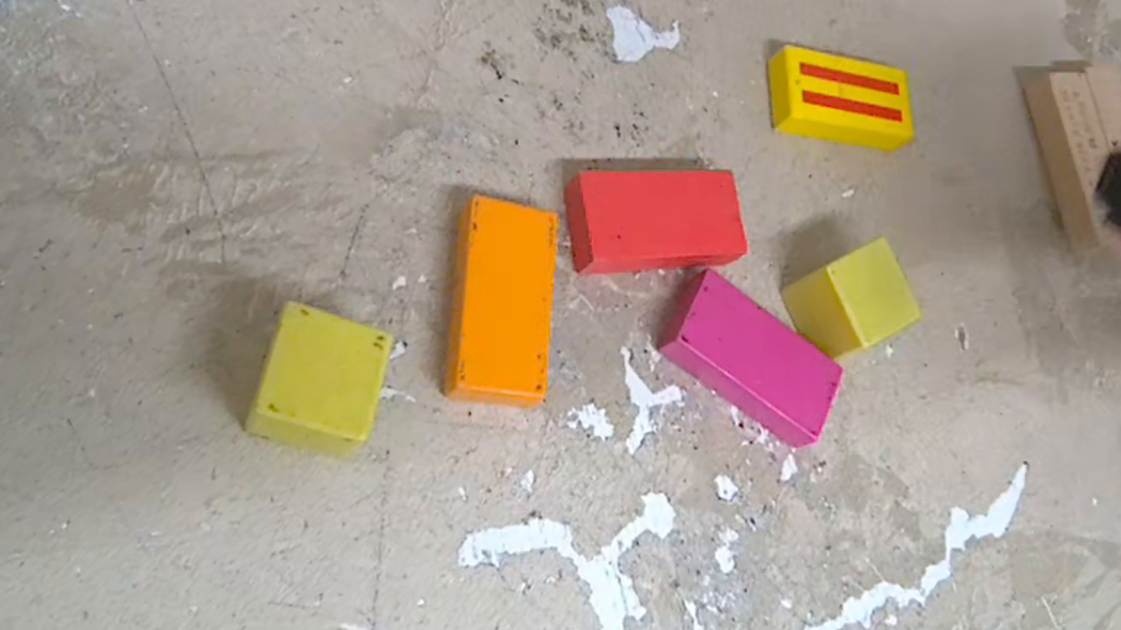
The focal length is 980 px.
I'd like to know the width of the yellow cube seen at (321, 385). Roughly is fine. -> 30 mm.
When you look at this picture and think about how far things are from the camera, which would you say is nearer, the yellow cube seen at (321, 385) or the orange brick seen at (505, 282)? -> The yellow cube.
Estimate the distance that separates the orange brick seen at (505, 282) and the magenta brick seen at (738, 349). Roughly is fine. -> 82 mm.
